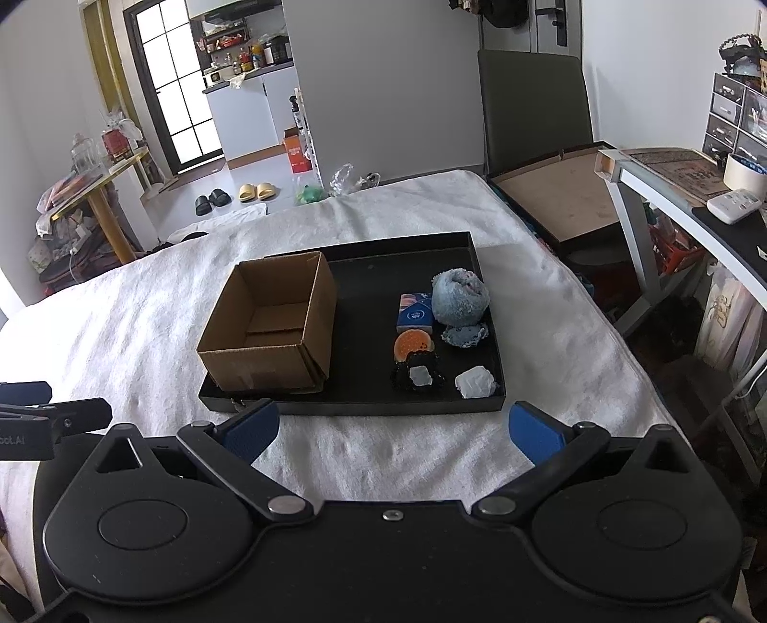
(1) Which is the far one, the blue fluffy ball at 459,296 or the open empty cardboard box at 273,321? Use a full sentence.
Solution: Depth comparison of the blue fluffy ball at 459,296 and the open empty cardboard box at 273,321: the farther is the open empty cardboard box.
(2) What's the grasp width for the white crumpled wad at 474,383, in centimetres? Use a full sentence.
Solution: Side to side, the width of the white crumpled wad at 474,383 is about 4.3 cm.
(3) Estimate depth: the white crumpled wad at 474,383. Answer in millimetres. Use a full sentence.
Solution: Measured from the camera, the white crumpled wad at 474,383 is 397 mm away.
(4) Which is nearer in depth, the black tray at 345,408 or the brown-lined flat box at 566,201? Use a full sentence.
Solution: Out of the black tray at 345,408 and the brown-lined flat box at 566,201, closest to the camera is the black tray.
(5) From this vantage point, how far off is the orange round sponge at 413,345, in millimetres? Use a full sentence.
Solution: Seen from the camera, the orange round sponge at 413,345 lies at a depth of 446 mm.
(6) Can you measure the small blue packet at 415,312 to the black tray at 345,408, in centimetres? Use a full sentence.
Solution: The vector from the small blue packet at 415,312 to the black tray at 345,408 has a length of 17.0 cm.
